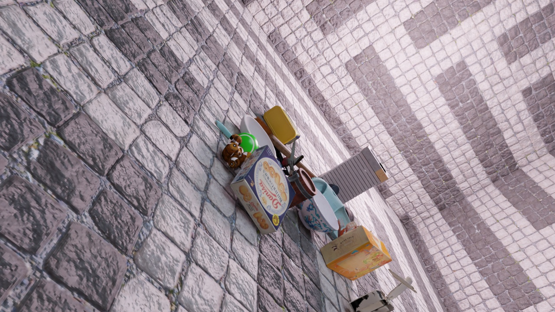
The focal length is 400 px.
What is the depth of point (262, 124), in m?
1.321
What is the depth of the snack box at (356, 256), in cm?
118.7
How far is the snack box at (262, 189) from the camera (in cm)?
88.2
